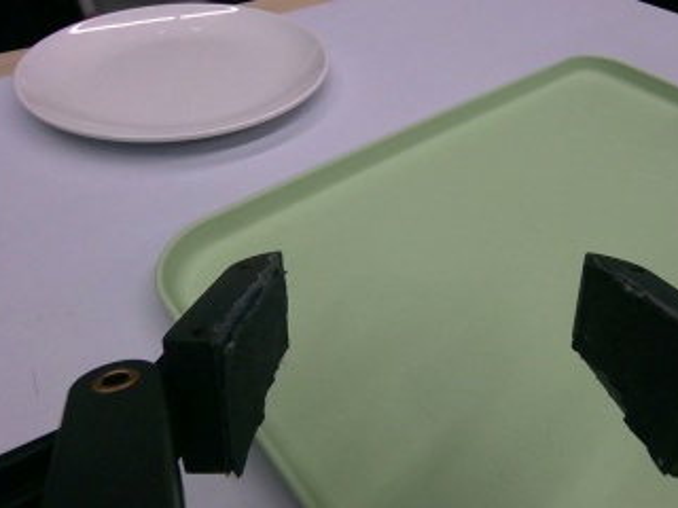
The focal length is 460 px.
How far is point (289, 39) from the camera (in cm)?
37.6
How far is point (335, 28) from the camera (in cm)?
41.8
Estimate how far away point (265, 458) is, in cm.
16.5
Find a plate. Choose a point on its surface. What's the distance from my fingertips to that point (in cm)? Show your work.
Where the fingertips would meet: pixel (431, 284), depth ≈ 11.4 cm
Plate: pixel (170, 68), depth ≈ 34.7 cm
Forward = object depth - fingertip depth = 34.7 - 11.4 = 23.3 cm
Right of the fingertips ≈ -17.8 cm
Down from the fingertips ≈ -14.9 cm
Straight-line distance = √(forward² + right² + down²) = √(23.3² + (-17.8)² + (-14.9)²) = 32.9 cm
